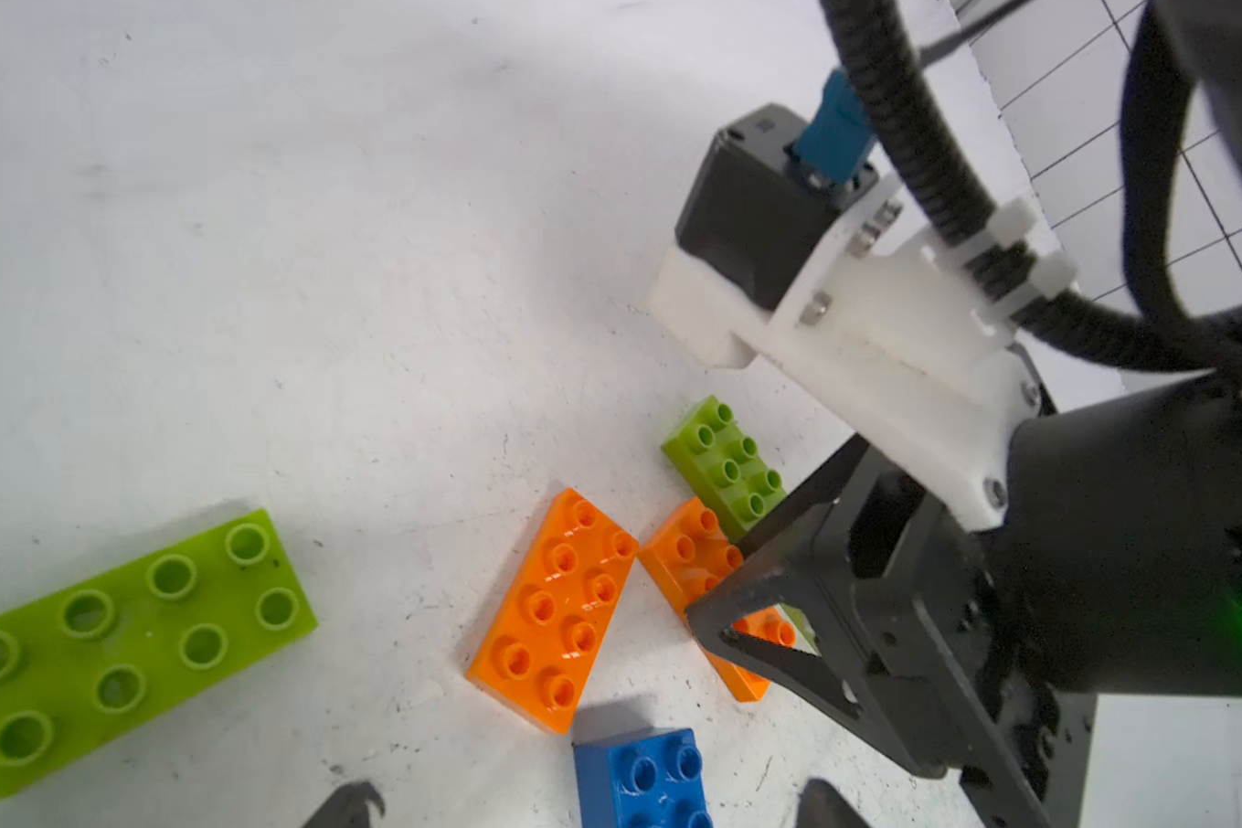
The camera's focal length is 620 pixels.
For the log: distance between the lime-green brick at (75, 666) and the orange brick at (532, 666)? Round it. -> The lime-green brick at (75, 666) and the orange brick at (532, 666) are 10 centimetres apart.
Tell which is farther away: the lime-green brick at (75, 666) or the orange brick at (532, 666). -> Of the lime-green brick at (75, 666) and the orange brick at (532, 666), the camera is farther from the orange brick.
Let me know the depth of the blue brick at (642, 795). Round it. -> The distance from the camera to the blue brick at (642, 795) is 17 centimetres.
